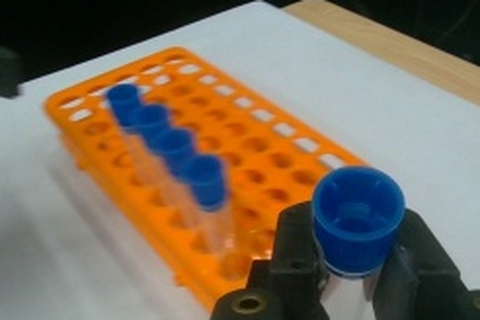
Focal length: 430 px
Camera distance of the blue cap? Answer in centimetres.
8.9 cm.
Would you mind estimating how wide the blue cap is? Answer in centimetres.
1.6 cm.
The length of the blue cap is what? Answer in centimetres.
2.3 cm.
